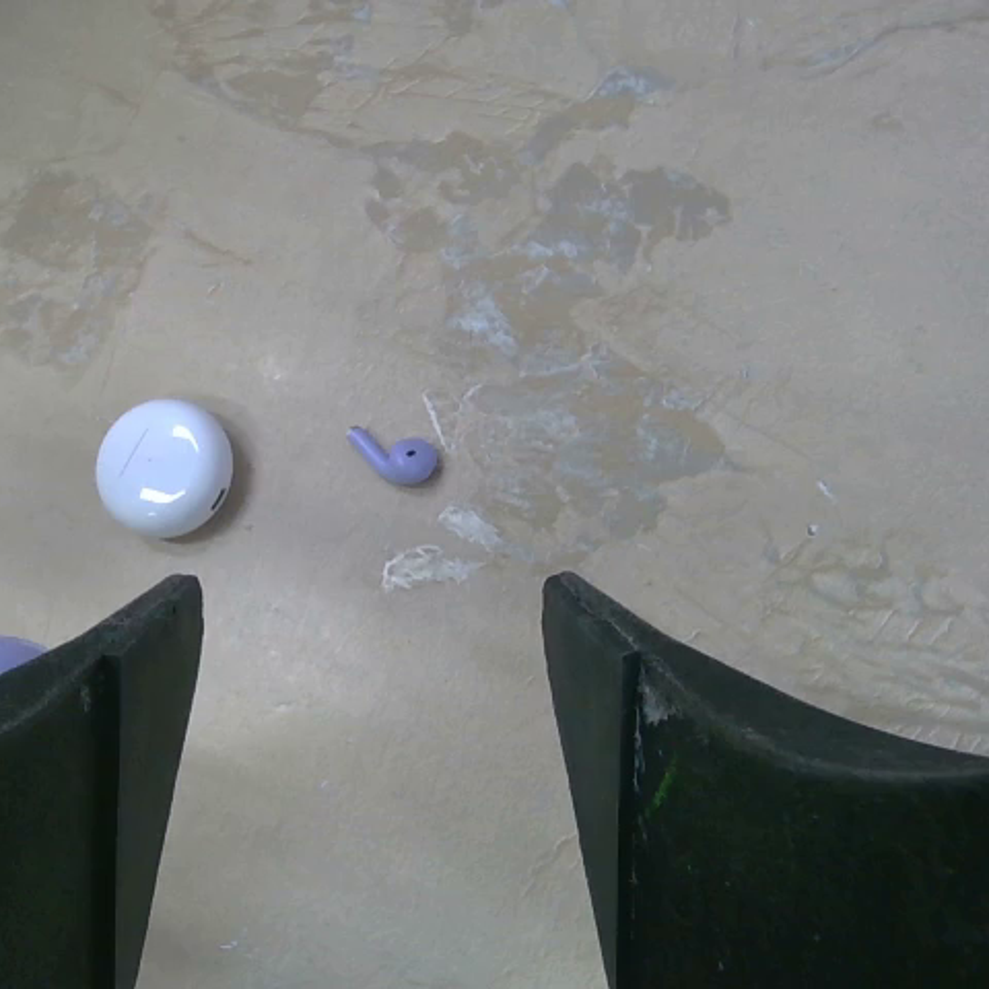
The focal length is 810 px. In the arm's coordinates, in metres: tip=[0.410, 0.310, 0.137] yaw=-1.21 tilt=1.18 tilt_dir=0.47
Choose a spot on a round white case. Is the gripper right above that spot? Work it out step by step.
Round white case: pixel (165, 468)
Spot straight below the gripper: (470, 651)
Offset right in the image ~ -0.099 m
Offset up in the image ~ 0.061 m
Image right, in the arm's axes = (cos(yaw), sin(yaw)) = (cos(-1.21), sin(-1.21)) = (0.353, -0.936)
Image up, in the arm's axes = (-sin(yaw), cos(yaw)) = (0.936, 0.353)
Move = offset right * image right + offset up * image up = -0.099 * (0.353, -0.936) + 0.061 * (0.936, 0.353) = (0.022, 0.114) m
New position = tip + move = (0.410, 0.310) + (0.022, 0.114) = (0.432, 0.424) m
Distance to move = sqrt(0.022**2 + 0.114**2) = 0.116 m
Lined up (within 0.02 m)? 0.116 >= 0.02, so no
